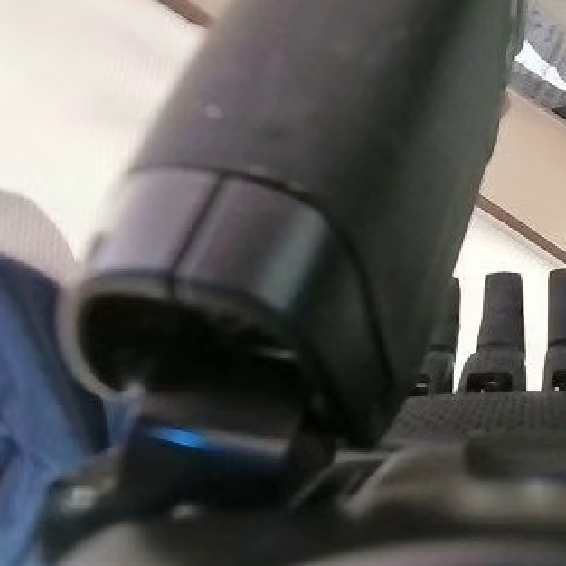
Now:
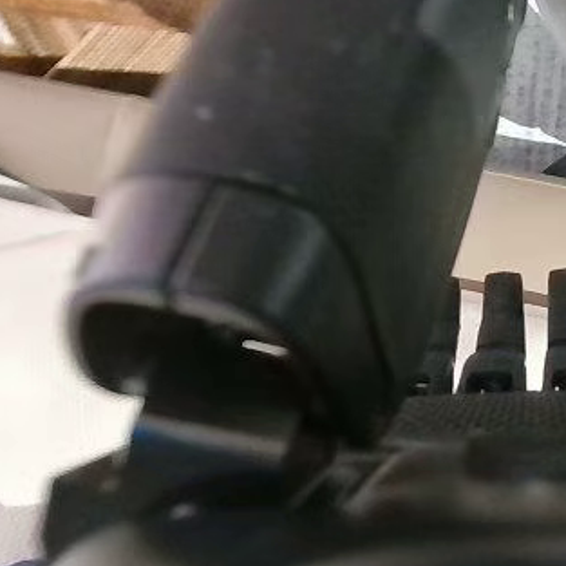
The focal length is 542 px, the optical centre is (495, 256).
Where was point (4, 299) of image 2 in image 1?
[14, 0]
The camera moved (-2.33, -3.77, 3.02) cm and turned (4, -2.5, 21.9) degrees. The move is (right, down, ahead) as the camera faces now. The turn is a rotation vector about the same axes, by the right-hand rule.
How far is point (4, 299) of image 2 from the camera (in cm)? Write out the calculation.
In image 1: (14, 0)
Lens distortion: small
Corrected for the turn = (14, 0) rotated by (-4, 2.5, -21.9) degrees = (13, 233)
Disparity in y = 233 - 299 = -66 px
Pixels from centre = 233 - 256 = -23 px
Depth = (focal length × move down - pixels from centre × move ahead) / disparity = (542 × (-3.77) - (-23) × 3.02) / (-66) = (-2043.34 - (-69.46)) / (-66) = -1973.88 / (-66) = 29.9 cm
